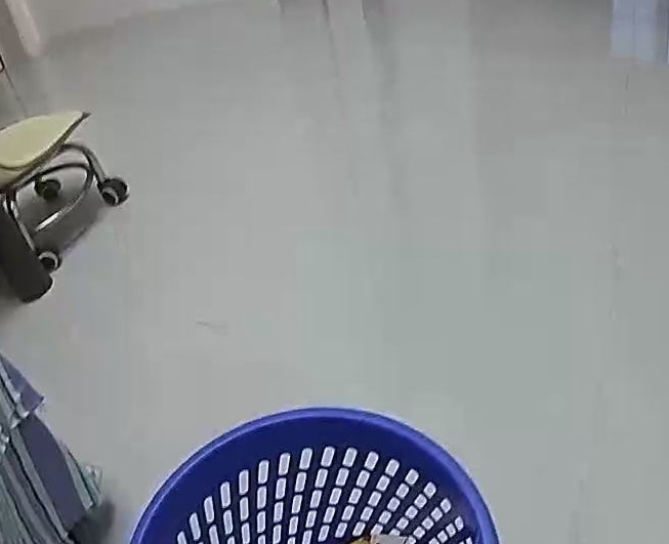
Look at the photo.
[request] Between the surface at (638, 479) and the surface at (67, 154), how far is it? A rough figure will do.
[reply] 4 ft
[request] Please compute the straight-line distance between the surface at (168, 176) and the surface at (95, 80). A rough figure will do.
[reply] 3 ft
[request] Which is the closer of the two, the surface at (67, 154) or the surface at (95, 80)?
[reply] the surface at (67, 154)
[request] the depth at the surface at (100, 29)? A rough figure will do.
[reply] 9 ft
